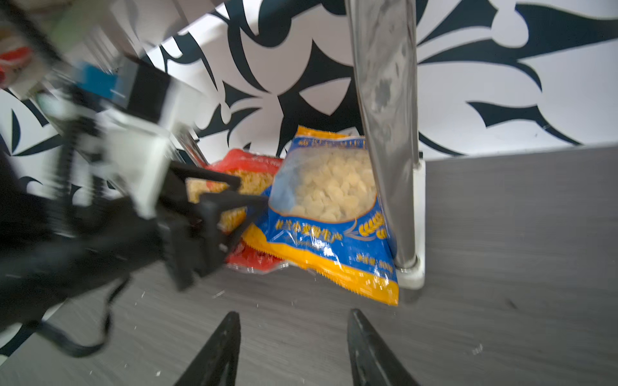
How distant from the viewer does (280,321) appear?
0.293 m

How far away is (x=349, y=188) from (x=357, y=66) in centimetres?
13.3

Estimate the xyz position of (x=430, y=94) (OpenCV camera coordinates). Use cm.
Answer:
(24.4, -17.2, 39.6)

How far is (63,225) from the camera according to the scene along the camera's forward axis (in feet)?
0.441

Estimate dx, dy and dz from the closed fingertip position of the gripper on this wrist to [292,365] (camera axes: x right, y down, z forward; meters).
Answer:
(-0.006, 0.134, 0.156)

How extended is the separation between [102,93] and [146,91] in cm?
3.7

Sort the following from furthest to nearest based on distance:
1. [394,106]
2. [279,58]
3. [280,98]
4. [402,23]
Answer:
[280,98] > [279,58] > [394,106] > [402,23]

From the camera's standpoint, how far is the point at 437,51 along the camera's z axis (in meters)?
0.358

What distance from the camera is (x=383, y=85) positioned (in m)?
0.128

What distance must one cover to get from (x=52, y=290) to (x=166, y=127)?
111mm

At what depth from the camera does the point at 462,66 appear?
0.356 m

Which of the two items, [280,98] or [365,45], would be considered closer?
[365,45]

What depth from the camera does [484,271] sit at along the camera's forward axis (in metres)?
0.252

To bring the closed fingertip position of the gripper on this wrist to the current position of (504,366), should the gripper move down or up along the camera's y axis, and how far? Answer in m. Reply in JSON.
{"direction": "down", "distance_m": 0.091}

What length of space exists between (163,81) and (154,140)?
35 mm

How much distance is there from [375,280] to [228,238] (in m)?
0.134

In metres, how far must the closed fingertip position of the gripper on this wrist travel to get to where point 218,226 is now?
0.098

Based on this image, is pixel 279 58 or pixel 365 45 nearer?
pixel 365 45

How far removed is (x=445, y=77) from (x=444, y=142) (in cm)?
11.6

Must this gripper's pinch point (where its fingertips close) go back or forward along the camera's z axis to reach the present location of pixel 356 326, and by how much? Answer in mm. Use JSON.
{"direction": "back", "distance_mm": 17}

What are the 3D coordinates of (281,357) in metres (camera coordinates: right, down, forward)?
(-0.020, 0.183, 0.261)

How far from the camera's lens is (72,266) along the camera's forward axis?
0.427 ft

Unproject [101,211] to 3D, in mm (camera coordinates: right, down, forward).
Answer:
(-135, 11, 149)

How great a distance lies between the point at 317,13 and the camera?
392 millimetres

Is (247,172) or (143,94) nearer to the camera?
(143,94)

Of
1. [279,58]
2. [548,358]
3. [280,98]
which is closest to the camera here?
[548,358]

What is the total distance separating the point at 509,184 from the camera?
327 millimetres
